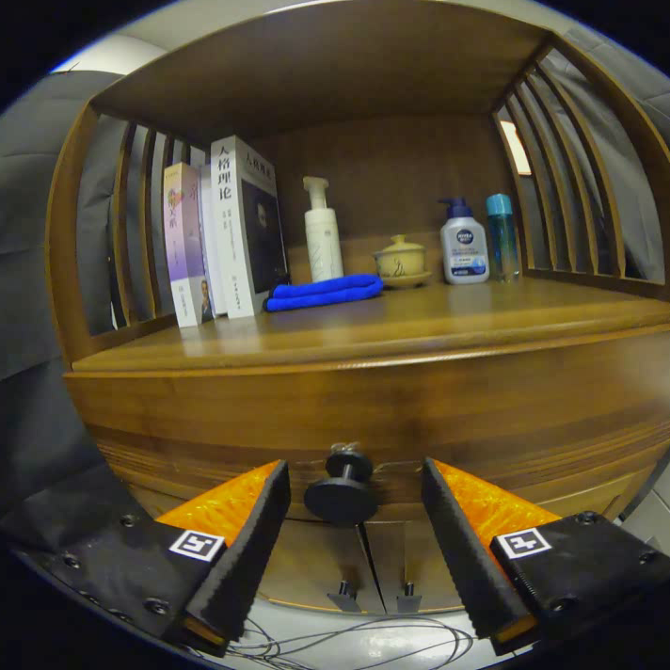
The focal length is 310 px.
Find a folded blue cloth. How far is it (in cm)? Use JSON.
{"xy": [323, 292], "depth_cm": 34.2}
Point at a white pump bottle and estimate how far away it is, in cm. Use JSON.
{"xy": [323, 232], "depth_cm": 38.0}
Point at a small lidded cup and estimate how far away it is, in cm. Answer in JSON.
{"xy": [401, 261], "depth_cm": 38.9}
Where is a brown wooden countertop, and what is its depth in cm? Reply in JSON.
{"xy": [409, 336], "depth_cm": 16.1}
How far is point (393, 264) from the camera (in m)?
0.393
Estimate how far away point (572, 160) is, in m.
0.221
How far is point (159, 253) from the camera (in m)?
0.346
